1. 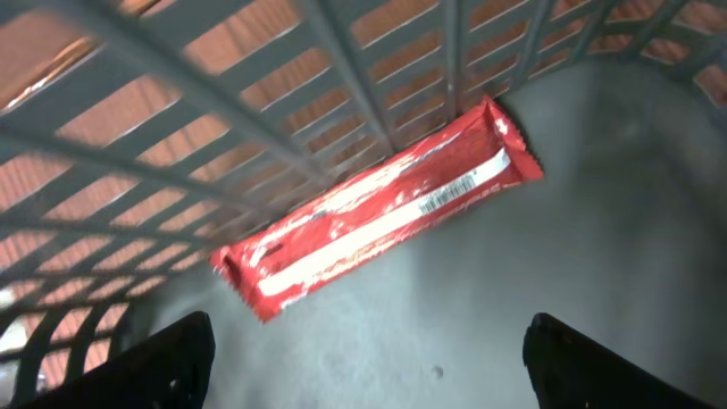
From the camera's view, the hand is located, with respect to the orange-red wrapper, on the left.
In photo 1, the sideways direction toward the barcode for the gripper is right.
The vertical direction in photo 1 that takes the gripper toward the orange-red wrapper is up.
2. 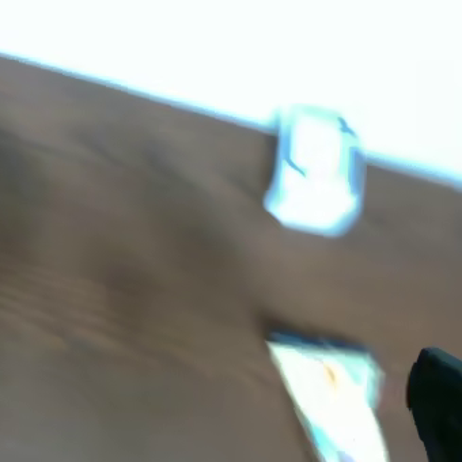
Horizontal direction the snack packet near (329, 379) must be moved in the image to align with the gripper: left.
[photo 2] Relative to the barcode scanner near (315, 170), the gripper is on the left.
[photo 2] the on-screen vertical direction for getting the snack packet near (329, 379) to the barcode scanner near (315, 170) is up
